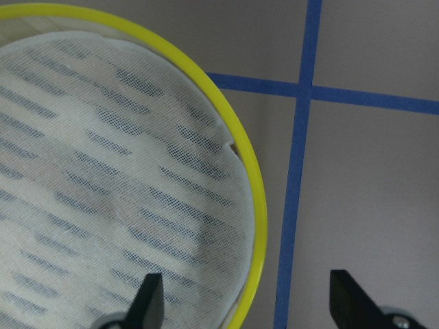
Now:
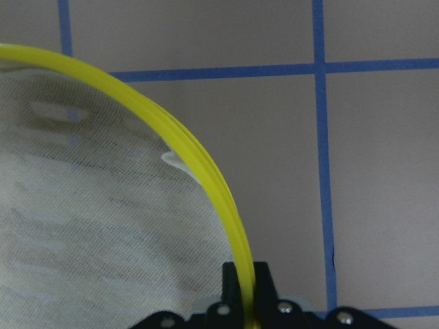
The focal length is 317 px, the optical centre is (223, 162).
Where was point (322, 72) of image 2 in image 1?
[307, 96]
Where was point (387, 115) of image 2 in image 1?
[381, 166]
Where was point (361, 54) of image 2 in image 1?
[360, 82]
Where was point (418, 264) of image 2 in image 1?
out of view
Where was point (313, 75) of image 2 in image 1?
[293, 99]
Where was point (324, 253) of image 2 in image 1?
out of view
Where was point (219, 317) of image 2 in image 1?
on the gripper
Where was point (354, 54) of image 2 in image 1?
[351, 80]
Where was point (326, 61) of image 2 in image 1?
[313, 83]
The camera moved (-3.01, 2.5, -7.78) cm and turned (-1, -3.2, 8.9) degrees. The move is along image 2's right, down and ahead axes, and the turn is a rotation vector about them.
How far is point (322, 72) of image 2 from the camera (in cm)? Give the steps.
Same point in image 1: (307, 96)
Lens distortion: small
Without the rotation = (307, 96) rotated by (1, 3.2, -8.9) degrees = (315, 75)
Parallax in x = 315 − 322 = -7 px, too small to triangulate
Estimated depth ≈ 29.6 cm
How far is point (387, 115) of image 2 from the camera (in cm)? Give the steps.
Same point in image 1: (381, 166)
Lens distortion: small
Without the rotation = (381, 166) rotated by (1, 3.2, -8.9) degrees = (402, 134)
Parallax in y = 134 − 115 = 19 px
Pixels from centre = 134 − 162 = -28 px
Depth = (focal length × move down − pixels from centre × move ahead) ÷ parallax = (317 × 2.5 − (-28) × (-7.78)) ÷ 19 = (792.5 − 217.84) ÷ 19 = 574.66 ÷ 19 = 30.2 cm
